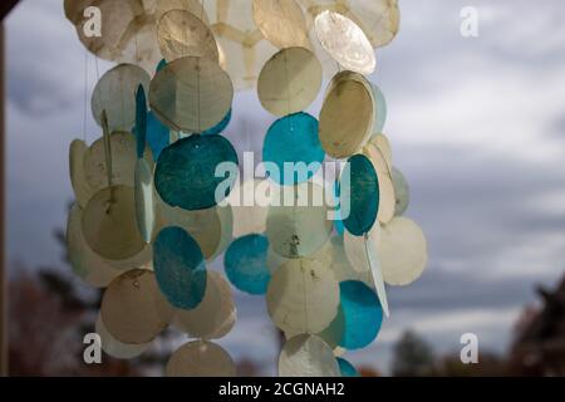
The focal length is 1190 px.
> For this image, determine the depth of the round shell disc at <347, 114>. I need it in cm.
The depth is 66.3 centimetres.
> Tell me the actual length of the round shell disc at <347, 114>. I need it in cm.
4.8 centimetres, roughly.
> Guess the length of the pale green shell disc at <86, 254>. I need it in cm.
My estimate is 5.0 centimetres.
> what depth is the pale green shell disc at <86, 254> at
I need it in cm.
The pale green shell disc at <86, 254> sits about 72.3 centimetres away.
> Distance, the pale green shell disc at <86, 254> to the round shell disc at <347, 114> (cm)?
Roughly 18.5 centimetres.
